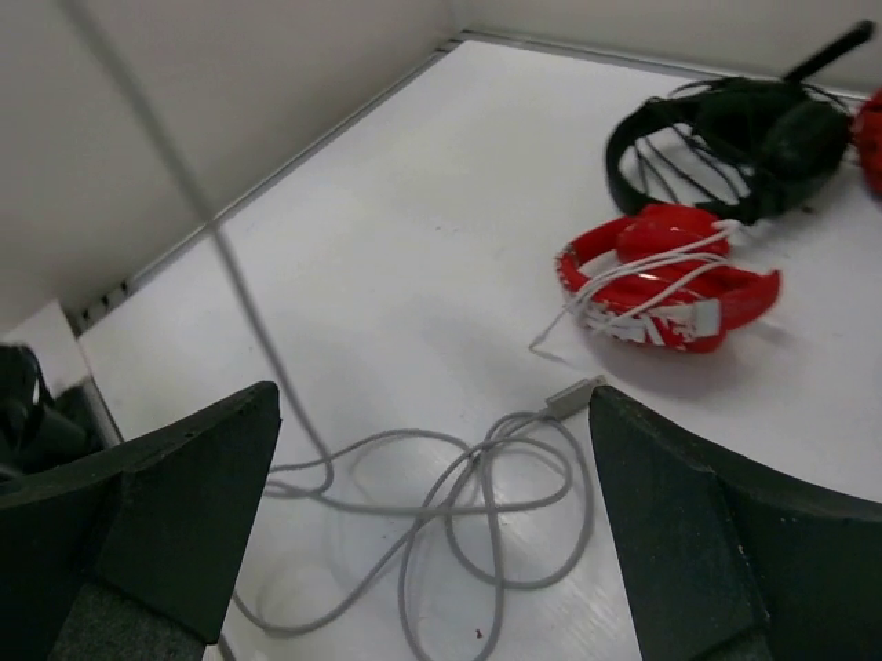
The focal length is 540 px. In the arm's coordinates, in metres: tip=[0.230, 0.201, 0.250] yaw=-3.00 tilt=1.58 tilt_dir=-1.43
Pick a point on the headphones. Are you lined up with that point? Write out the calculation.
Headphones: pixel (675, 295)
Going straight down, the gripper lands at: (558, 606)
Error right in the picture ≈ 0.105 m
Error up in the picture ≈ 0.155 m
Picture right, in the arm's axes = (cos(yaw), sin(yaw)) = (cos(-3.00), sin(-3.00)) = (-0.990, -0.141)
Picture up, in the arm's axes = (-sin(yaw), cos(yaw)) = (0.141, -0.990)
Move = error right × picture right + error up × picture up = 0.105 × (-0.990, -0.141) + 0.155 × (0.141, -0.990) = (-0.082, -0.168) m
Goal = tip + move = (0.230, 0.201) + (-0.082, -0.168) = (0.148, 0.033) m
Length of the move = √((-0.082)² + (-0.168)²) = 0.187 m
Lined up (within 0.02 m)? 0.187 ≥ 0.02, so no
